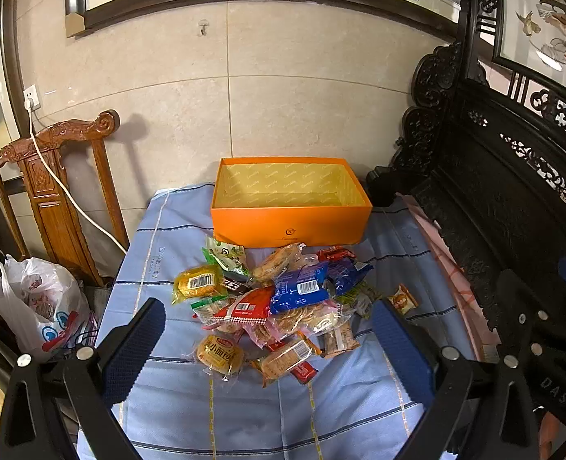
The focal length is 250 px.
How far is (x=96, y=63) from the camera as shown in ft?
1.345

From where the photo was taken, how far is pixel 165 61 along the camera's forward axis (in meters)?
0.458

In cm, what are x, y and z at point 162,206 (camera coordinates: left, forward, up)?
(33.4, 64.2, 6.5)

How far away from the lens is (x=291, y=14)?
0.418 metres

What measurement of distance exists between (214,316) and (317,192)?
1.529 feet

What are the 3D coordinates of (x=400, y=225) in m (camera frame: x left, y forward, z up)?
(-0.321, 0.640, 0.013)

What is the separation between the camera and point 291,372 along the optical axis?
14.16 inches

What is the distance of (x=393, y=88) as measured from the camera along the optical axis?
550mm

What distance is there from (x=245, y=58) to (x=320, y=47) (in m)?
0.179

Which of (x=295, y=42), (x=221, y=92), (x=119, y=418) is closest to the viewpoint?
(x=119, y=418)

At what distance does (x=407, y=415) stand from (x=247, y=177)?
2.150 feet

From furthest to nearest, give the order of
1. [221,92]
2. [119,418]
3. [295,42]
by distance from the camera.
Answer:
[221,92] > [295,42] > [119,418]

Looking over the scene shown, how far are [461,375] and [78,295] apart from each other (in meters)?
0.857

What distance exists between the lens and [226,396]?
32.4cm

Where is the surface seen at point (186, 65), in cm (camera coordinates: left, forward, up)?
(22.3, 47.7, 39.4)

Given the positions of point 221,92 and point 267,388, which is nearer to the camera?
point 267,388

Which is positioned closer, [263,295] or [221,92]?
[263,295]

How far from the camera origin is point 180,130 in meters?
0.589

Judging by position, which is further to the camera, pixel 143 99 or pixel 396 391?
pixel 143 99

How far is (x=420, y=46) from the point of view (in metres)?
0.459

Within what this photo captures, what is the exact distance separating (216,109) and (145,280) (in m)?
0.440

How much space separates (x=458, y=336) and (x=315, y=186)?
53.7 cm

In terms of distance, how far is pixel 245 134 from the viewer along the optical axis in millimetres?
620
